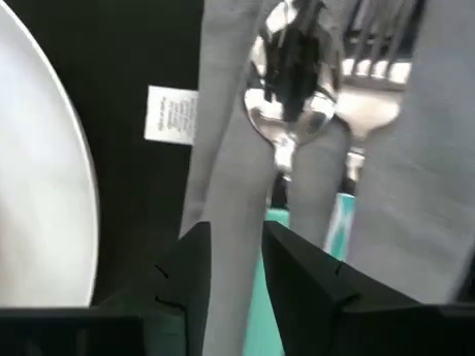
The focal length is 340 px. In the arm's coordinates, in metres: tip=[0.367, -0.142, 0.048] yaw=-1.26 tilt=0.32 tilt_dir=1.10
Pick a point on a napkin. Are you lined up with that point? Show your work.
Napkin: at (462, 153)
Going straight down, the gripper lands at: (258, 209)
Error right in the picture ≈ 0.084 m
Error up in the picture ≈ 0.027 m
Picture right, in the arm's axes = (cos(yaw), sin(yaw)) = (cos(-1.26), sin(-1.26)) = (0.306, -0.952)
Picture up, in the arm's axes = (-sin(yaw), cos(yaw)) = (0.952, 0.306)
Move = error right * picture right + error up * picture up = 0.084 * (0.306, -0.952) + 0.027 * (0.952, 0.306) = (0.051, -0.072) m
Goal = tip + move = (0.367, -0.142) + (0.051, -0.072) = (0.418, -0.214) m
Distance to move = sqrt(0.051^2 + (-0.072)^2) = 0.088 m
Lined up (within 0.02 m)? 0.088 >= 0.02, so no
